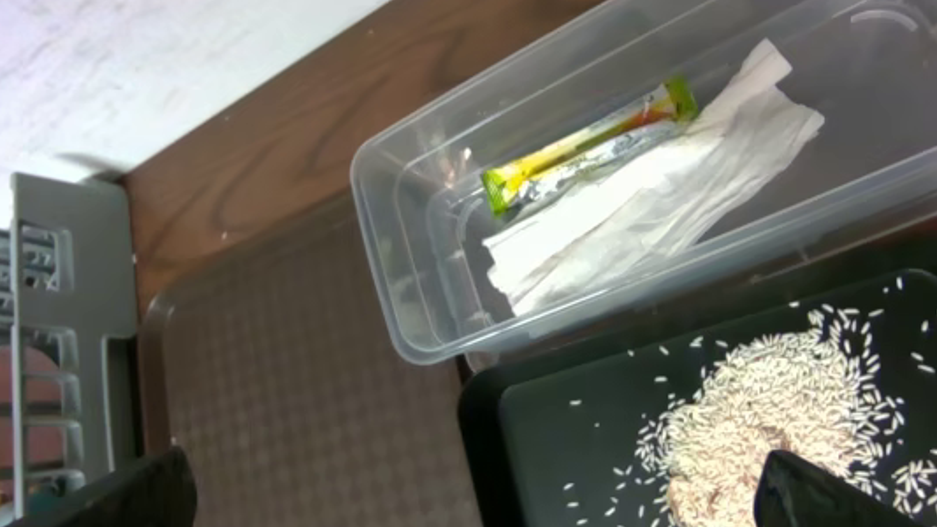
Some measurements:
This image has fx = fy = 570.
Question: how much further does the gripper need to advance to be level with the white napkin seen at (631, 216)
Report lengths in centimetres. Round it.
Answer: 26

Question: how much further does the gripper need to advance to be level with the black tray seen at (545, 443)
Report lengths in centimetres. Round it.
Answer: 21

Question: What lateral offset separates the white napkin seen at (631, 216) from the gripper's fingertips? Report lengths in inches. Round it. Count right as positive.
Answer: 4

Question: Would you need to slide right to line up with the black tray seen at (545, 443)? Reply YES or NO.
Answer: YES.

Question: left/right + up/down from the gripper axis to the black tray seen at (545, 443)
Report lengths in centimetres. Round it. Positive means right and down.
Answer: [5, 16]

